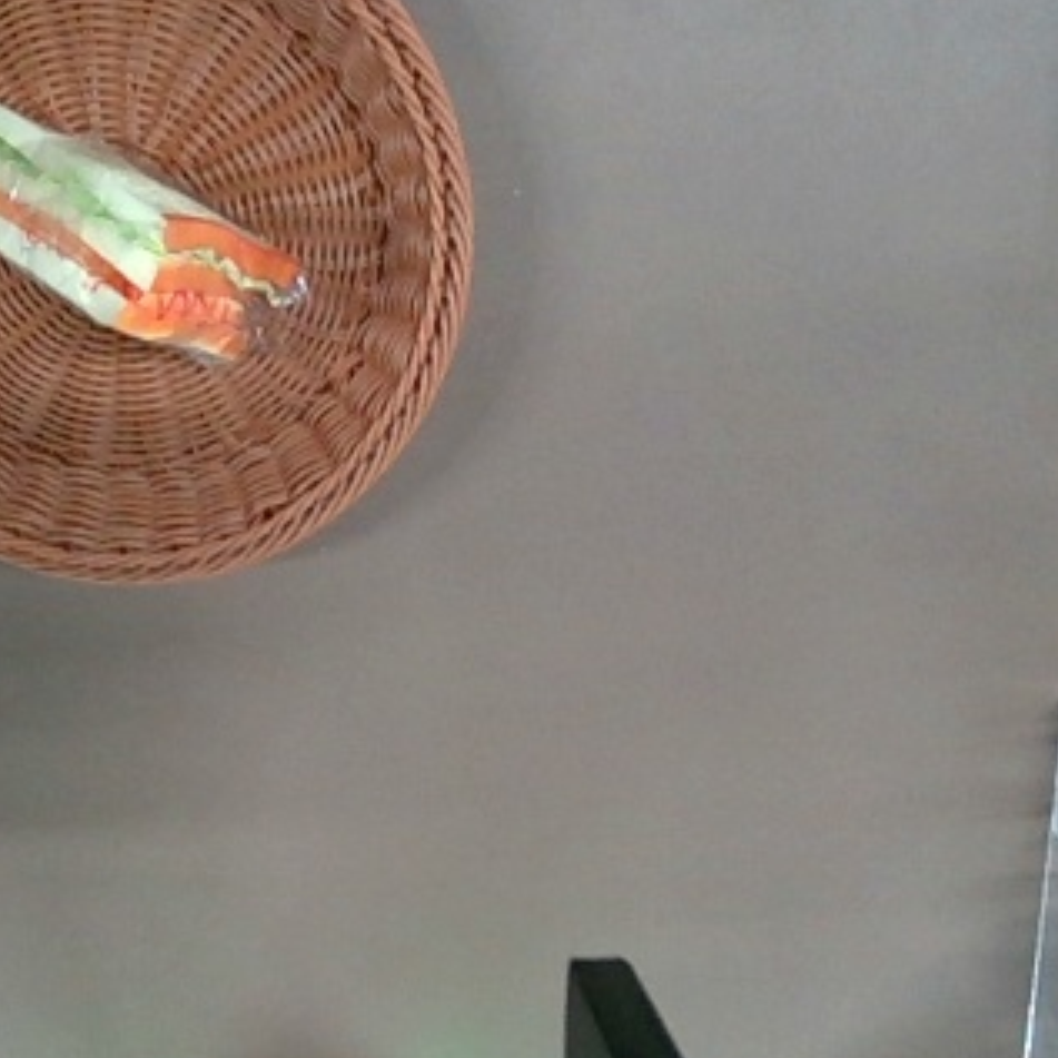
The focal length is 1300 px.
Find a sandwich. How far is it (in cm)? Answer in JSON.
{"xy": [111, 235], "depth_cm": 45.8}
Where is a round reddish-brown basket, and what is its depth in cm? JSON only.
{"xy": [302, 25], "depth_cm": 52.5}
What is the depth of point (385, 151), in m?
0.536
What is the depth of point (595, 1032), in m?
0.138
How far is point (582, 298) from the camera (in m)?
0.577
